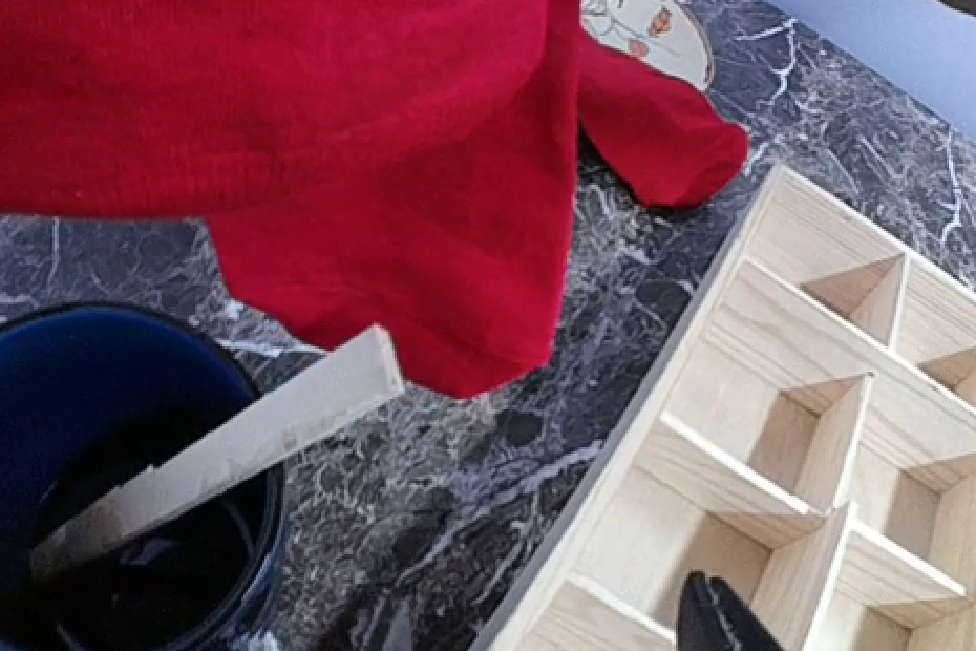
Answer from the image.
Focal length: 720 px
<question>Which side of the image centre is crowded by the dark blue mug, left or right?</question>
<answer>left</answer>
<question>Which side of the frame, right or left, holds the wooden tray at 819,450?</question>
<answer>right</answer>
